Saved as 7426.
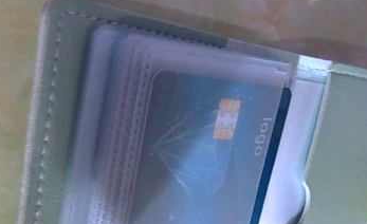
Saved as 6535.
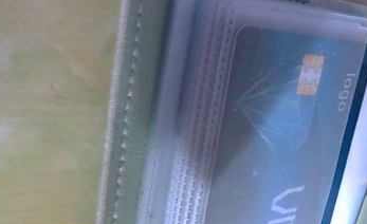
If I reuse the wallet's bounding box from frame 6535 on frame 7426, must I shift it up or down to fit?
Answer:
down
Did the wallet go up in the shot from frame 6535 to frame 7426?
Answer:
no
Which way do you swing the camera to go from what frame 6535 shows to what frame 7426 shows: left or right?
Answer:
right
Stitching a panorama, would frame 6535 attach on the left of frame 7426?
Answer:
yes
